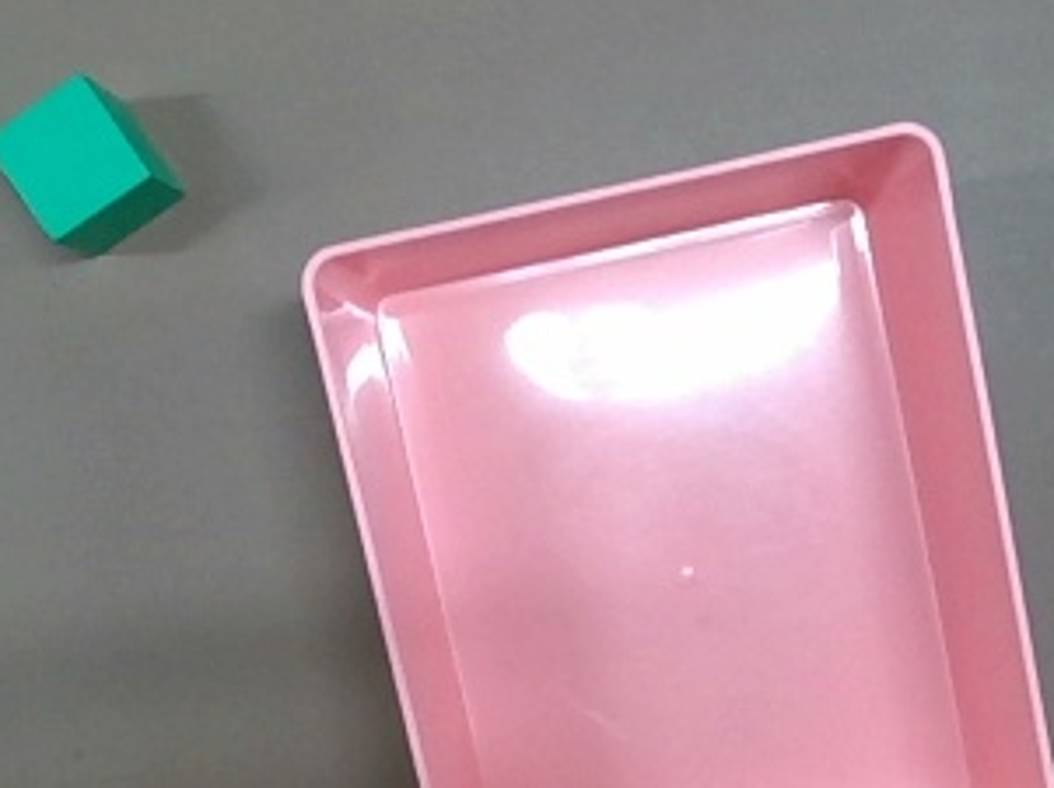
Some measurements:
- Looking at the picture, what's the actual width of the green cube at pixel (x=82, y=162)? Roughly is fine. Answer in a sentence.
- The span of the green cube at pixel (x=82, y=162) from edge to edge is 6 cm.
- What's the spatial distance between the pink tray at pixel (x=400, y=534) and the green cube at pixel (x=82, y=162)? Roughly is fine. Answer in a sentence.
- The actual distance between the pink tray at pixel (x=400, y=534) and the green cube at pixel (x=82, y=162) is close to 20 cm.
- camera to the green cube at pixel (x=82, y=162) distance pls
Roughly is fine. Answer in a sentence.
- From the lens, the green cube at pixel (x=82, y=162) is about 54 cm away.
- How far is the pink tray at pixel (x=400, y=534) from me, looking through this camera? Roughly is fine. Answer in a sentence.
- The depth of the pink tray at pixel (x=400, y=534) is 58 cm.
